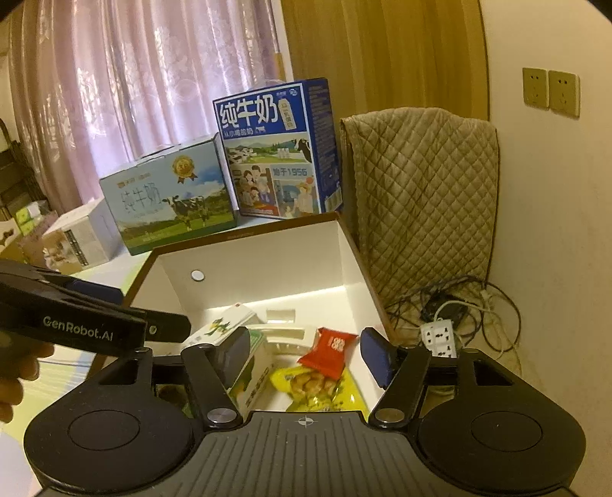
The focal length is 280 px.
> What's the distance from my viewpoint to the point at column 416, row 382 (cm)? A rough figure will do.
7
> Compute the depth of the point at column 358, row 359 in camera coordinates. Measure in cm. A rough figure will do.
29
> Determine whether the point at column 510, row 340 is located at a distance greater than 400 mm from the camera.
yep
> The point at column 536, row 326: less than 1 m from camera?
yep
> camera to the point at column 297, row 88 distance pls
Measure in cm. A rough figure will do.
41
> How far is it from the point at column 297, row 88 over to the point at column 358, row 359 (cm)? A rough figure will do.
41
